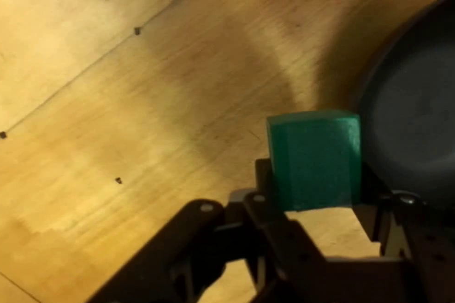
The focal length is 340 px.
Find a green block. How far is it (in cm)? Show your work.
Location: (315, 161)
Opposite edges: (271, 163), (360, 156)
Size in pixels = sqrt((360 - 271)^2 + (163 - 156)^2) = 89 px
Actual size: about 3.8 cm
Distance from the camera = focal length * actual size / size in pixels = 340 * 3.8 / 89 = 14.5 cm
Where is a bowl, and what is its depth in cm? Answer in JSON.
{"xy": [446, 106], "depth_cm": 23.4}
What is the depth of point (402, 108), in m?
0.23
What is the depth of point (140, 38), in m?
0.23
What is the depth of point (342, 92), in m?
0.25
